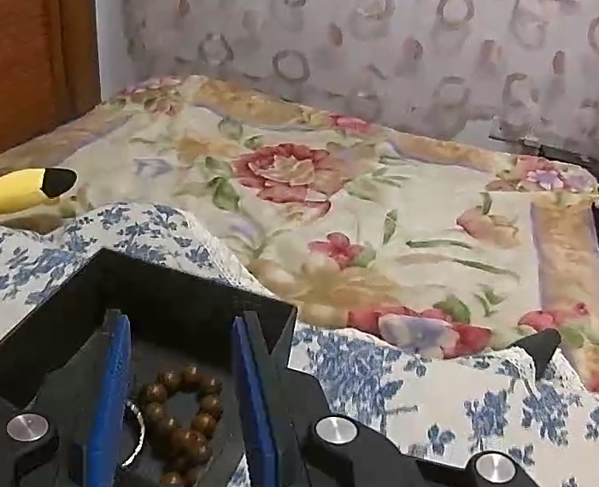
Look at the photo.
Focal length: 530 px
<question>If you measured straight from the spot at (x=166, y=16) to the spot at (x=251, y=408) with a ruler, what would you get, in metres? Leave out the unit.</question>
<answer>2.289</answer>
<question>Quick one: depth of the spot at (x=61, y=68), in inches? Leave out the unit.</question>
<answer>49.3</answer>
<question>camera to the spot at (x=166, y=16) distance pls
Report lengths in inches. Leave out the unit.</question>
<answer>81.7</answer>
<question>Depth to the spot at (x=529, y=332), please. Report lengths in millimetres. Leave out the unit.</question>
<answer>759</answer>
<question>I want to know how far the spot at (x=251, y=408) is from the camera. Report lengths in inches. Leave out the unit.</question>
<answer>3.7</answer>
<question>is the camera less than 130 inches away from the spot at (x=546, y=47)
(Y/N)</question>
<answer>Y</answer>
